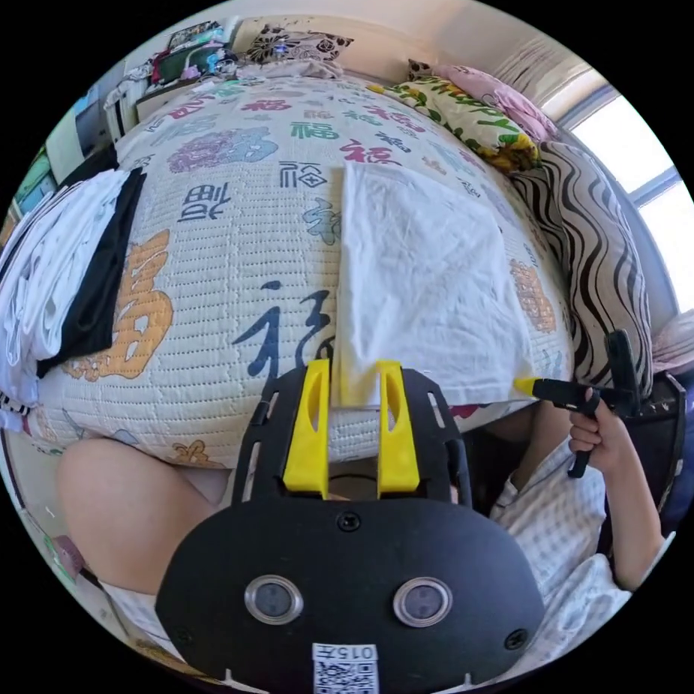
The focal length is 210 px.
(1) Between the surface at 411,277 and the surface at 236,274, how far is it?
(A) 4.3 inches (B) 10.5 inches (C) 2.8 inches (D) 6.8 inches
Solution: D
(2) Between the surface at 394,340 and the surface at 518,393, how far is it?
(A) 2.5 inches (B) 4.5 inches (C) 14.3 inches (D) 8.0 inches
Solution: D
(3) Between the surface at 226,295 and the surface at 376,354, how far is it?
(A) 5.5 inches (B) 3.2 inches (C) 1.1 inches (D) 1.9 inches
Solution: A
